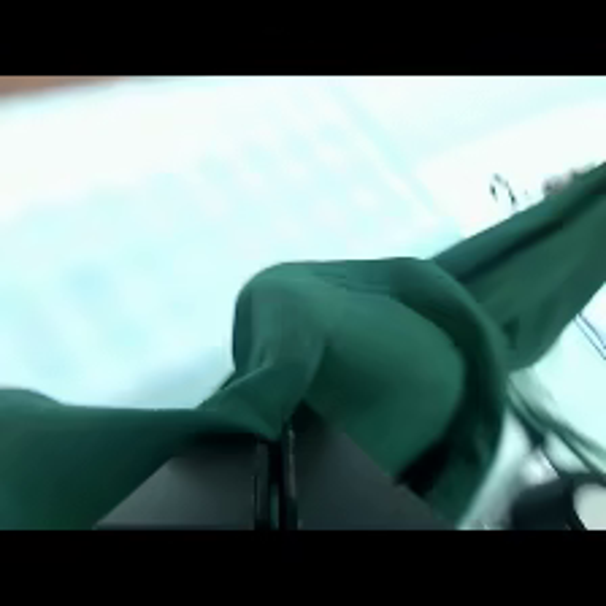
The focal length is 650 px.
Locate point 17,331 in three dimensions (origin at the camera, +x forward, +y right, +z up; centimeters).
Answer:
(58.1, -23.7, -1.6)

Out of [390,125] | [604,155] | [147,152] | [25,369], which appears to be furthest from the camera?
[604,155]

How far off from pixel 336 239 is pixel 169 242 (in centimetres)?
22.9

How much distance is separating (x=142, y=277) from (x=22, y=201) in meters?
0.14

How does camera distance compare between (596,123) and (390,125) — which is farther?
(596,123)

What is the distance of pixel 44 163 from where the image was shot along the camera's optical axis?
2.251ft

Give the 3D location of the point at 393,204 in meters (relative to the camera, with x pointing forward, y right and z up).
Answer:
(0.918, 0.157, 0.154)

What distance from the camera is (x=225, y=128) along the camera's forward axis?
841 mm

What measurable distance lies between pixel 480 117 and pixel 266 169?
511 mm

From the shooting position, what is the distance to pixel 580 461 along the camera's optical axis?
821 millimetres

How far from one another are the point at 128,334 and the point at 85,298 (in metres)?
0.05

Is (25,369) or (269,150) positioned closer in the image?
(25,369)

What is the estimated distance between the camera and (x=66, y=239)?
654mm

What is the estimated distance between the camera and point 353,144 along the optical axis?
0.95 m

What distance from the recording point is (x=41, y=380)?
1.863 feet

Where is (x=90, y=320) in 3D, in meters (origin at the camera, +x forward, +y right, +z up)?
(0.619, -0.183, -0.007)

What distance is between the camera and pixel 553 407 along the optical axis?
2.736 feet

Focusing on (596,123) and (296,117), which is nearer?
(296,117)

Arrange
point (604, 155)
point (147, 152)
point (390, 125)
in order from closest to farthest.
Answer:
point (147, 152), point (390, 125), point (604, 155)

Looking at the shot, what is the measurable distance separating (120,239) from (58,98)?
0.633 ft

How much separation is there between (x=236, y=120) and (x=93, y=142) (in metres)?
0.21

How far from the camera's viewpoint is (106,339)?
0.62 metres

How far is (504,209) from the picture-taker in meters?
1.04
